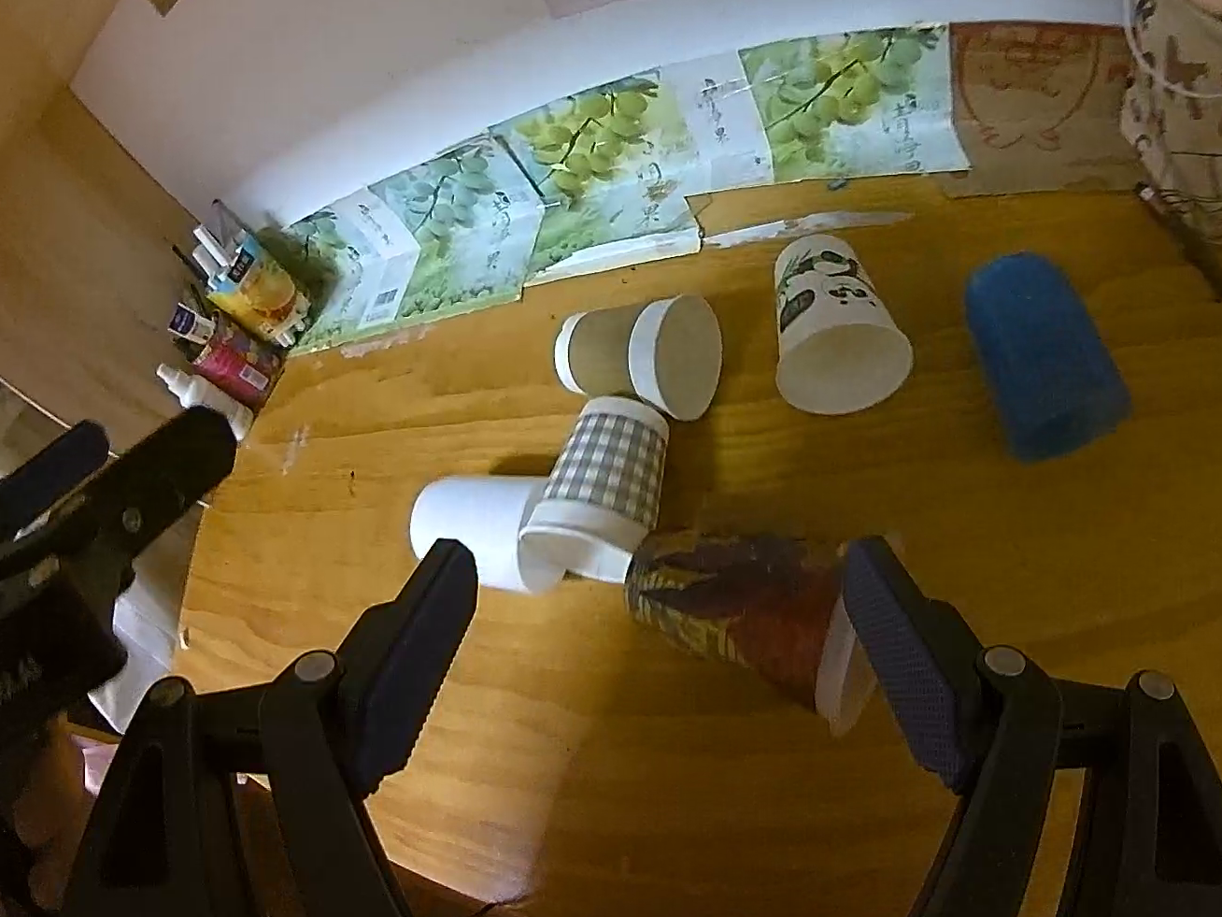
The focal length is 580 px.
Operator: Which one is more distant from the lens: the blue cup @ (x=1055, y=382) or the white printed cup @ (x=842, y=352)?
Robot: The white printed cup.
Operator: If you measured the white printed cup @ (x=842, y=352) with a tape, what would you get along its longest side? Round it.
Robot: 10 centimetres.
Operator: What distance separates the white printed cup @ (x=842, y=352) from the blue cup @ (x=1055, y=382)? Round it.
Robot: 11 centimetres.
